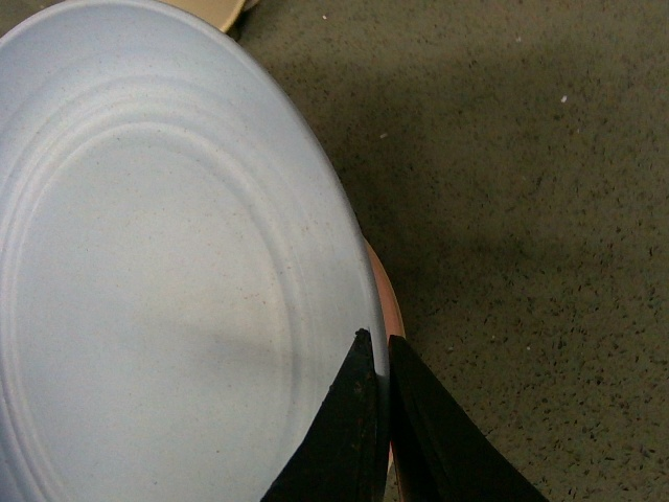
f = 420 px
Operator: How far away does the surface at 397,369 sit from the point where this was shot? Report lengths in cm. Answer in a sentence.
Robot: The estimated depth of the surface at 397,369 from the camera is 8.4 centimetres.
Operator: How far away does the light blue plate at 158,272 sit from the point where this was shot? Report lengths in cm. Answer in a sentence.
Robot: The estimated depth of the light blue plate at 158,272 from the camera is 14.2 centimetres.
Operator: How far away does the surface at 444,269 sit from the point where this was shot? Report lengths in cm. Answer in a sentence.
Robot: The estimated depth of the surface at 444,269 from the camera is 23.0 centimetres.
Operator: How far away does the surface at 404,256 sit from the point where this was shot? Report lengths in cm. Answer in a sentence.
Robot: The estimated depth of the surface at 404,256 from the camera is 23.9 centimetres.
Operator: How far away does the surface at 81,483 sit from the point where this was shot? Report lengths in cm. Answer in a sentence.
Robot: The estimated depth of the surface at 81,483 from the camera is 16.0 centimetres.
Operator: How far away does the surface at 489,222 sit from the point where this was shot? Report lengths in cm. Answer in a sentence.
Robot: The estimated depth of the surface at 489,222 from the camera is 22.8 centimetres.
